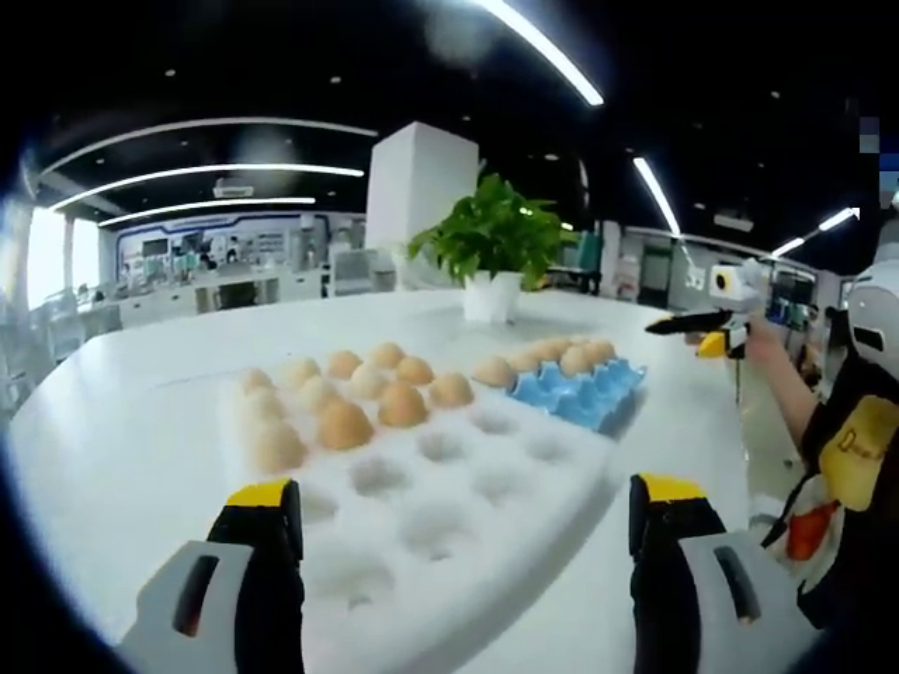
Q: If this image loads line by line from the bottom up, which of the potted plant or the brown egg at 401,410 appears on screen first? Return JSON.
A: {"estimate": "the brown egg"}
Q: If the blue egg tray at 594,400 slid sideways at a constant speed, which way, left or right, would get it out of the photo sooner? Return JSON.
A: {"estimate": "right"}
